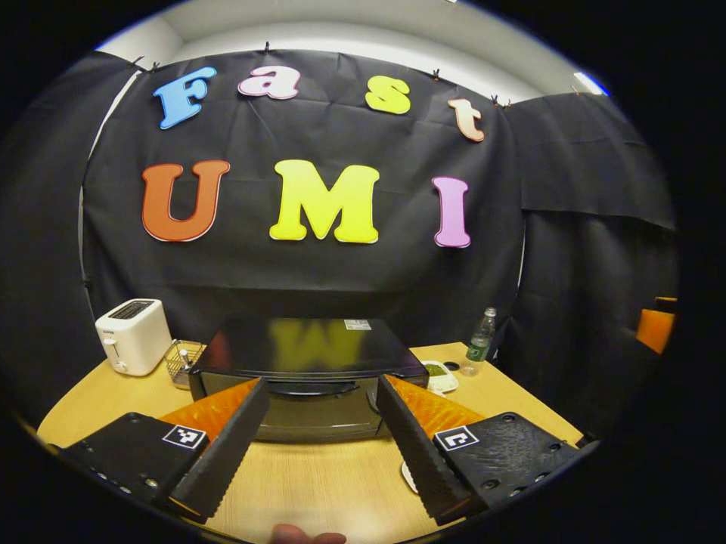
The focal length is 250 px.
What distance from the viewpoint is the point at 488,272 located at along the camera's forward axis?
2.899 ft

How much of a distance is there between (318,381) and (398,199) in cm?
69.0

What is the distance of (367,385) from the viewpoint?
0.274 meters

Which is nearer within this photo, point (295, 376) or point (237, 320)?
point (295, 376)

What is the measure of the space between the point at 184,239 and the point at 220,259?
141 mm

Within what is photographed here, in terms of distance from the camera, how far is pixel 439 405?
0.100 m

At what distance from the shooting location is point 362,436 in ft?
0.992

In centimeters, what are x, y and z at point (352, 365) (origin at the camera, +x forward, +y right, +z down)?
(29.2, -1.1, 13.7)

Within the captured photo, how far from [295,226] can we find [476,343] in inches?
24.60

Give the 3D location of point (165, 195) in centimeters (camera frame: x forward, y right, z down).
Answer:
(52.3, -59.6, -28.1)

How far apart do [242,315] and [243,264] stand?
0.177m

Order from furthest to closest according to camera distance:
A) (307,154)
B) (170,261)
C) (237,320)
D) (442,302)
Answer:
(442,302) → (307,154) → (170,261) → (237,320)

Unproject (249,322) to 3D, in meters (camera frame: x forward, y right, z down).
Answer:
(0.392, -0.202, 0.103)

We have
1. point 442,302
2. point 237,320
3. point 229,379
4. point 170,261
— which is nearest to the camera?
point 229,379

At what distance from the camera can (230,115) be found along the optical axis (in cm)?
55.5

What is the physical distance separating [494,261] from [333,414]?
0.874 m

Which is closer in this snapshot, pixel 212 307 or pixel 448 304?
pixel 212 307

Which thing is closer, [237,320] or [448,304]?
[237,320]

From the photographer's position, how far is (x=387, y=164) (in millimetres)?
742

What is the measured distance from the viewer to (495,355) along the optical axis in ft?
3.132

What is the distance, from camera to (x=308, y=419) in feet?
0.905

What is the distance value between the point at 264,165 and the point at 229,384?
0.691 metres

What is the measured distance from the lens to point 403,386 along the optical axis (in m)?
0.127
